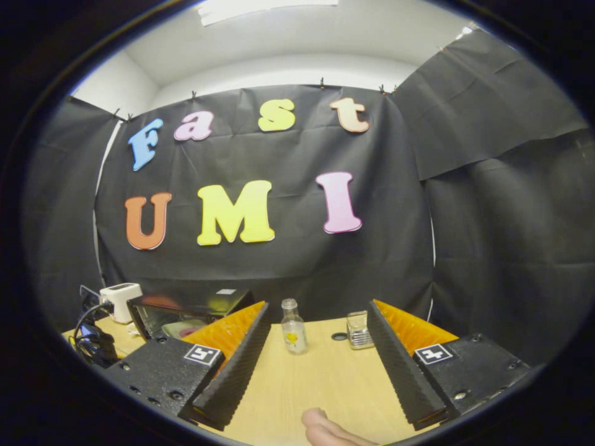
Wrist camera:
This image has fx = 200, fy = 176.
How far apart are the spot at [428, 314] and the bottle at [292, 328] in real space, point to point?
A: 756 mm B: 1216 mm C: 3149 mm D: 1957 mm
A
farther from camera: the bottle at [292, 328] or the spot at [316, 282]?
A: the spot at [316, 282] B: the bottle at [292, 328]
A
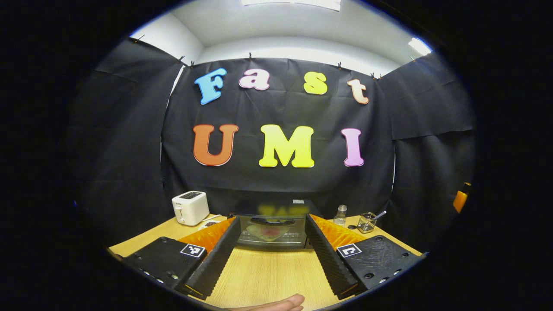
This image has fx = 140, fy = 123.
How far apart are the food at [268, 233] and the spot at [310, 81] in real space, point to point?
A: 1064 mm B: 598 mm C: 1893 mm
A
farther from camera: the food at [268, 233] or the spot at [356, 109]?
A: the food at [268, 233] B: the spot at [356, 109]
B
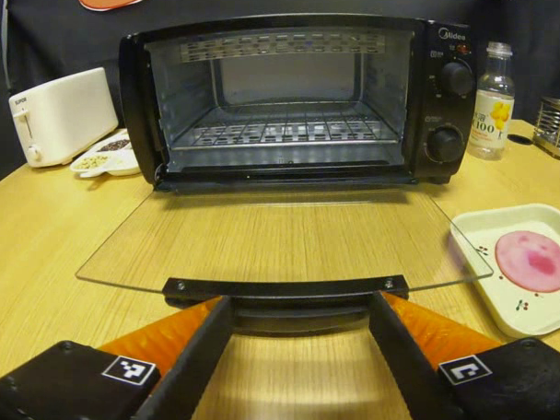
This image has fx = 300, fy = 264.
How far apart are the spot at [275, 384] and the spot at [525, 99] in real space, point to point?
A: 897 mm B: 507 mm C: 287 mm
A
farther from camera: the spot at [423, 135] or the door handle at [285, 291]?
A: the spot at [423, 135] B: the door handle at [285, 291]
A
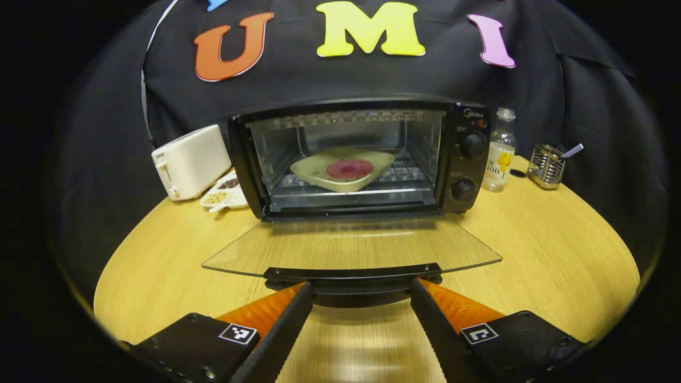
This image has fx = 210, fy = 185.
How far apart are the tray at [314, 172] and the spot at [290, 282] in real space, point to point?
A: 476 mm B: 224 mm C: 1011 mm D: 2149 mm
B
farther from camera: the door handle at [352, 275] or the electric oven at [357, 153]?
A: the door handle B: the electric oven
B
